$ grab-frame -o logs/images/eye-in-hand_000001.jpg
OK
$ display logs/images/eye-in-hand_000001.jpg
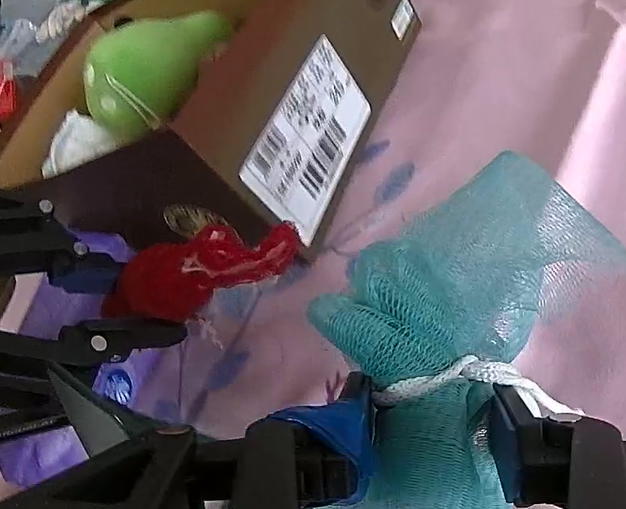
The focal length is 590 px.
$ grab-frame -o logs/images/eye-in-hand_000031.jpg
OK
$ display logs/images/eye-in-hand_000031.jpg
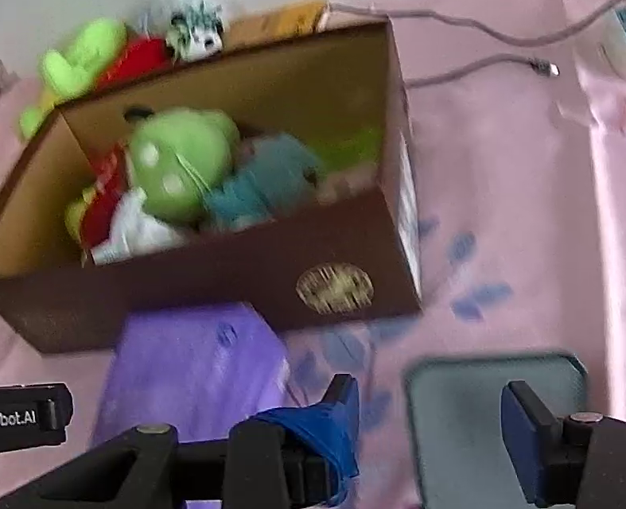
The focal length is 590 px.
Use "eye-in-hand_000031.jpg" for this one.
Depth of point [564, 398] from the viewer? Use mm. 204
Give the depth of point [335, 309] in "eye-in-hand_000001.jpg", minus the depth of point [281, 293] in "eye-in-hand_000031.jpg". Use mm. -212
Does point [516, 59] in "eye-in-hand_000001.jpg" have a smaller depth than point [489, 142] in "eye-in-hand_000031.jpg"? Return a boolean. True
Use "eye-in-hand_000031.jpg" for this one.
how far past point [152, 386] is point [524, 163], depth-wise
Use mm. 119
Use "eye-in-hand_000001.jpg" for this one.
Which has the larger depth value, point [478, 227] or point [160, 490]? point [478, 227]
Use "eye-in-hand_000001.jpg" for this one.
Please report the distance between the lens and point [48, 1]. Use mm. 1147
